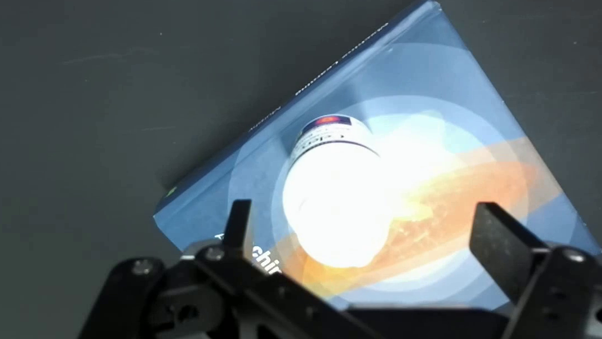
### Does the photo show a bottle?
Yes

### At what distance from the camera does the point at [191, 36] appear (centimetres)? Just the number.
28.9

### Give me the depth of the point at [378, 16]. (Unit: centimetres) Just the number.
27.9

